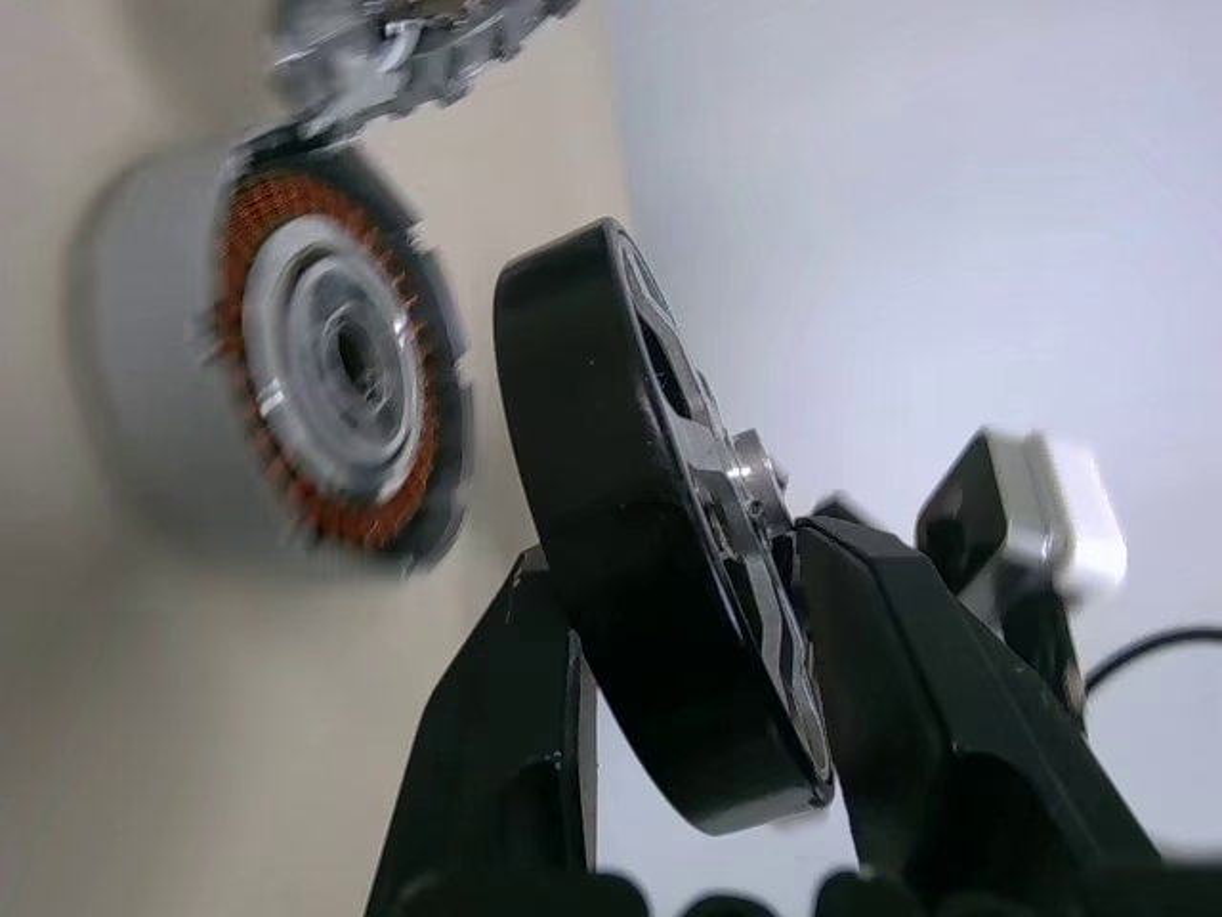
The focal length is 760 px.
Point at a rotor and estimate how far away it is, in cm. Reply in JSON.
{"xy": [659, 554], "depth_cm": 7.0}
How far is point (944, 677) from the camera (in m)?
0.064
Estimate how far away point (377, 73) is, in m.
0.143
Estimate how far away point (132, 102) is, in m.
0.132
